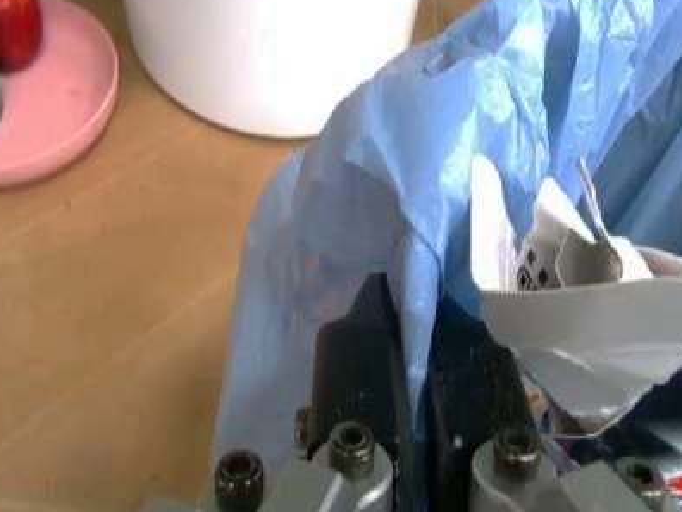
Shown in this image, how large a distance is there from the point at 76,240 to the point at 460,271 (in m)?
0.44

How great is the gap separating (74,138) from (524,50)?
47.1 cm

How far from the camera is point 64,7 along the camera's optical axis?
1.912 feet

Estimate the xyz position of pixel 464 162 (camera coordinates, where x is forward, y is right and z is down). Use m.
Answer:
(0.108, 0.024, -0.013)

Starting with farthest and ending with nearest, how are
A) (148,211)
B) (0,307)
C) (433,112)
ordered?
(148,211)
(0,307)
(433,112)

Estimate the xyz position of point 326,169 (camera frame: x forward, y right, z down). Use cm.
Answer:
(13.2, -0.3, -1.5)

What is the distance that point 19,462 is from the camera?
383mm

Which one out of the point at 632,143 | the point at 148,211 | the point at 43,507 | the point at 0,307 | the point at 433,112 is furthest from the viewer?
the point at 148,211

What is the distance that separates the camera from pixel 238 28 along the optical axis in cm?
49.0

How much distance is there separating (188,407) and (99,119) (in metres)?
0.23

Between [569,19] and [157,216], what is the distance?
0.43 meters

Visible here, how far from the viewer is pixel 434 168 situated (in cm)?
10.6

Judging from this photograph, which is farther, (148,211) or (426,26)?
(426,26)

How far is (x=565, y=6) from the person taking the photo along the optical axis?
133 millimetres

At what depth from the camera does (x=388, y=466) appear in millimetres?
88

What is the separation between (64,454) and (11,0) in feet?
1.07

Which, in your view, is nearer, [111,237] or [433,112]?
[433,112]

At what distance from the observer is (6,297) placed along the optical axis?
1.457ft

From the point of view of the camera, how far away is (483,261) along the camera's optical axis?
0.11 meters

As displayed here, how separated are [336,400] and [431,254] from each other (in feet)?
0.09

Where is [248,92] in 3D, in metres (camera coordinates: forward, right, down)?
(0.522, -0.084, -0.112)

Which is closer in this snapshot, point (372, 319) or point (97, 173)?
point (372, 319)

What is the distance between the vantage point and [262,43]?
0.50 meters
